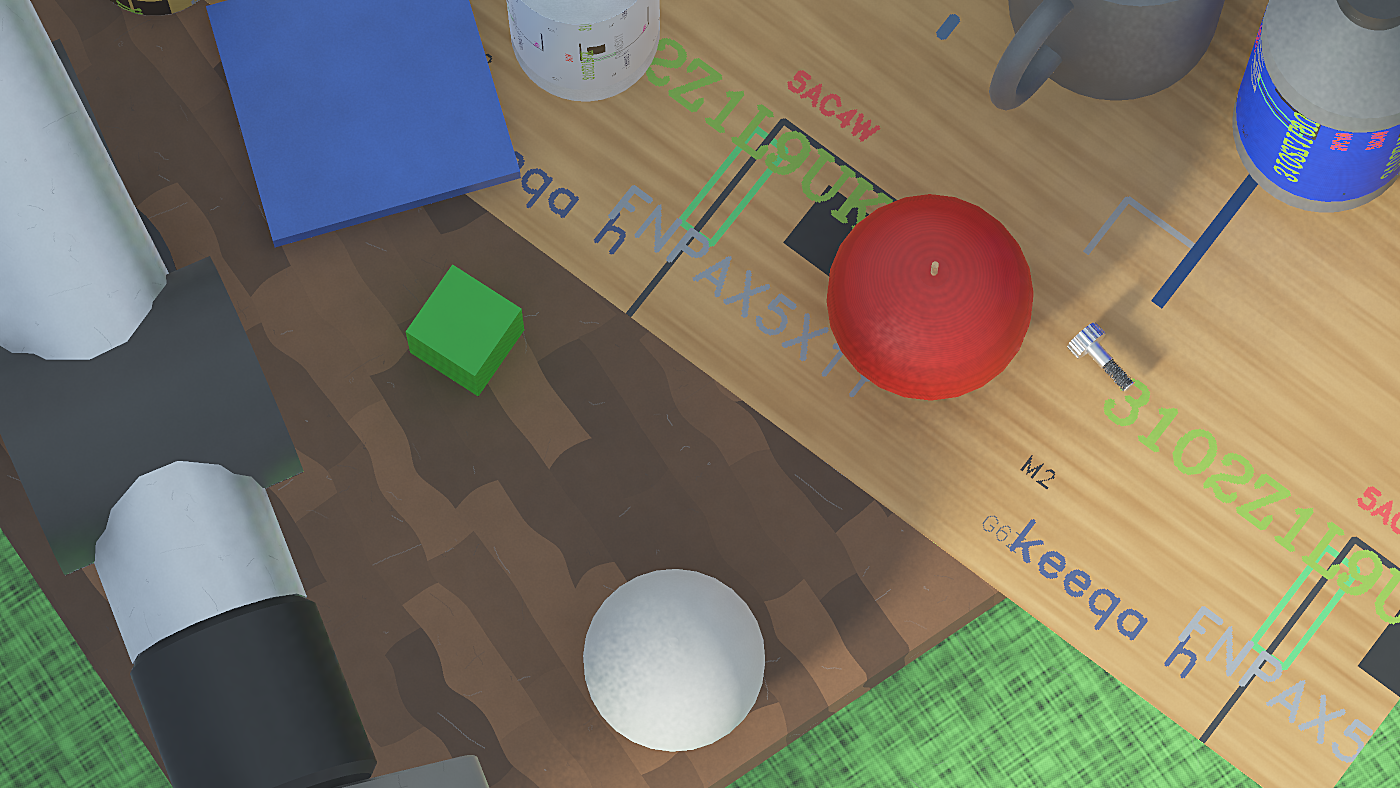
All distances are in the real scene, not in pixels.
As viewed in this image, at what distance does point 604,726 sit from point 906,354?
0.179m

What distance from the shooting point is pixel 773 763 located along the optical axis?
2571mm

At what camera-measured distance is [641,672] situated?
73.24 inches

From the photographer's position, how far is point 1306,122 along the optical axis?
187.2cm

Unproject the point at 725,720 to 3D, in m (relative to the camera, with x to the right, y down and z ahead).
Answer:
(0.009, 0.118, 1.873)

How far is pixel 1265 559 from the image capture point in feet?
6.347

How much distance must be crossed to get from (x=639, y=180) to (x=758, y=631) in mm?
193

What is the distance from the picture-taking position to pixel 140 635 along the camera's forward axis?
152.5 centimetres

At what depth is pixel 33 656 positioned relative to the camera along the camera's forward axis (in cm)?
258.5

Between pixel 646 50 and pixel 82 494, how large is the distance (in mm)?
494

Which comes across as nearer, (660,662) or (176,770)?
(176,770)

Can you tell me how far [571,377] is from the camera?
1.952 meters

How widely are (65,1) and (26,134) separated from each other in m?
0.477

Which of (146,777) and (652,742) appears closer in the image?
(652,742)

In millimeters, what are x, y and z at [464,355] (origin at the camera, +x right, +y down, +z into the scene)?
(-88, -14, 1922)

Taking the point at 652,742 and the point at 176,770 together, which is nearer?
the point at 176,770

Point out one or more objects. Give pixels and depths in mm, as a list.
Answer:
- tile (360, 107): 1968 mm
- block (465, 330): 1924 mm

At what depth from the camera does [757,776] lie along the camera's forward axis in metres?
2.570
